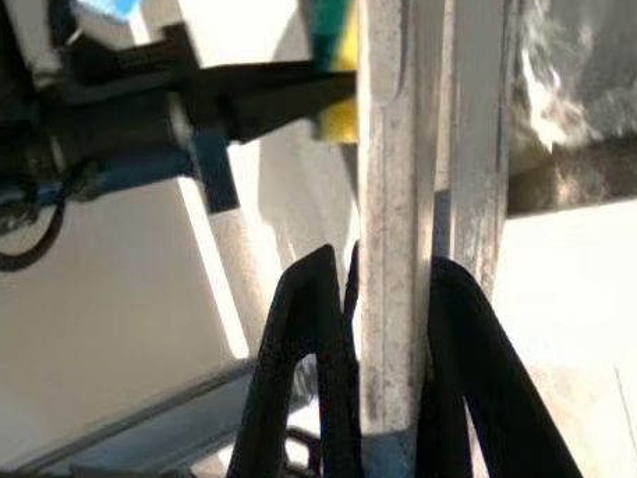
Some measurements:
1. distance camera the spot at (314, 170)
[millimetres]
~731 mm.
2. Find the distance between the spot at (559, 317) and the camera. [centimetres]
~57.1 cm.
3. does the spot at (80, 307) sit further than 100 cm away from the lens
No.
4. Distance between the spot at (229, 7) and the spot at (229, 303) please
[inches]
~10.6 in.
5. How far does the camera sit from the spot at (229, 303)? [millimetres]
~860 mm.
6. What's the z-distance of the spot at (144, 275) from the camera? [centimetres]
~83.5 cm.
